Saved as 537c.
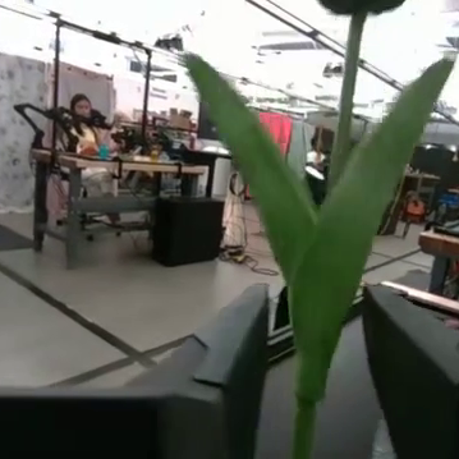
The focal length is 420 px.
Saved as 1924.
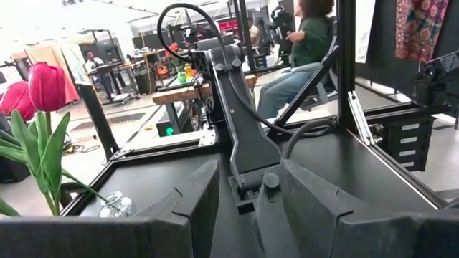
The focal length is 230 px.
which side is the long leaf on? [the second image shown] Left
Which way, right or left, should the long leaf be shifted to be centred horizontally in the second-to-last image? Left
